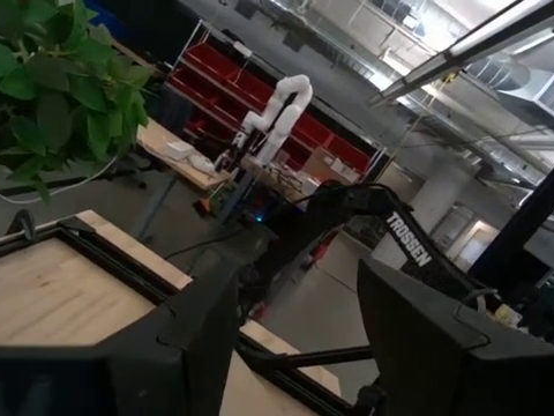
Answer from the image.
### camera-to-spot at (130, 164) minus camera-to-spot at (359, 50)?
About -73 centimeters

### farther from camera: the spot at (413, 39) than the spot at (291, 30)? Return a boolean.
False

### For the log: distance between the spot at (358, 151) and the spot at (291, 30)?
About 169 centimeters

